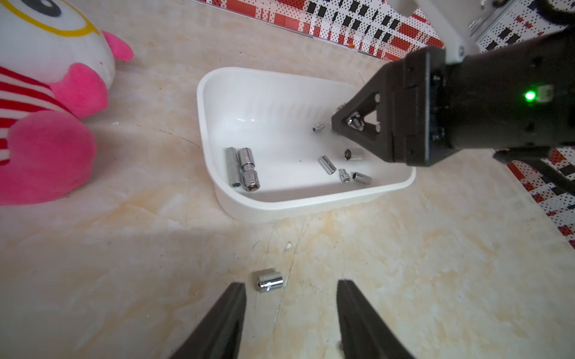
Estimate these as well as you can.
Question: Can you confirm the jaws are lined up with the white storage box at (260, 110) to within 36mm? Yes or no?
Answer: no

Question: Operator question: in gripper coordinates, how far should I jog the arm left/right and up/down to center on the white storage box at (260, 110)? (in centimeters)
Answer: The gripper should go 4.0cm to the left and 4.0cm up.

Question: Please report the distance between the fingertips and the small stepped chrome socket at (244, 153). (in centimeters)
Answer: Looks like 16.5cm.

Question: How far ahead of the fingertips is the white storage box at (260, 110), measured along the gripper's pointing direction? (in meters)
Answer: About 0.218m.

